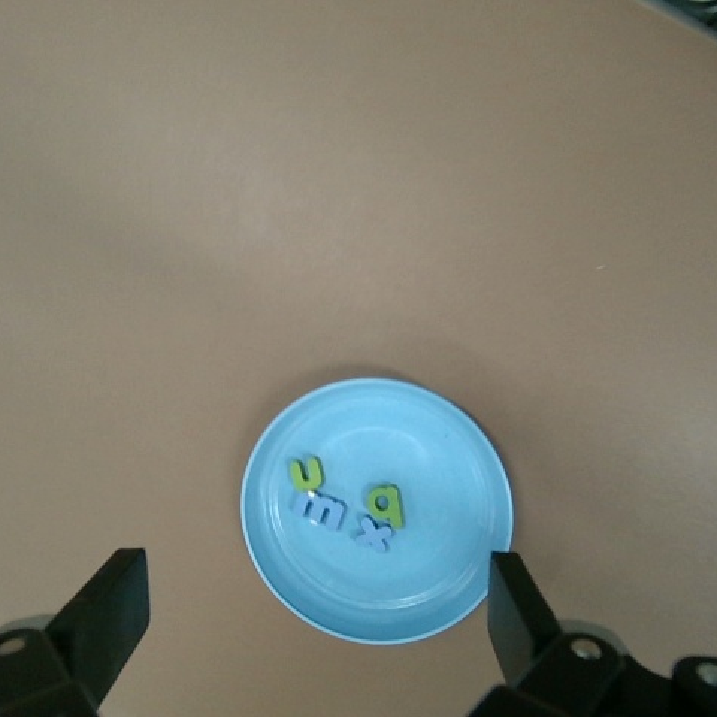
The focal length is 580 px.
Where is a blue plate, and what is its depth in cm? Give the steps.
Location: (377, 432)
Endpoints: (320, 628), (430, 392)
Size in the image = sqrt((430 - 320)**2 + (628 - 392)**2) = 260 px
Real size ~ 19.7 cm
Depth = focal length * real size / size in the image = 580 * 19.7 / 260 = 43.9 cm
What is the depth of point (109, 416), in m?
0.473
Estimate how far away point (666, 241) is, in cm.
40.4
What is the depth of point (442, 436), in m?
0.426
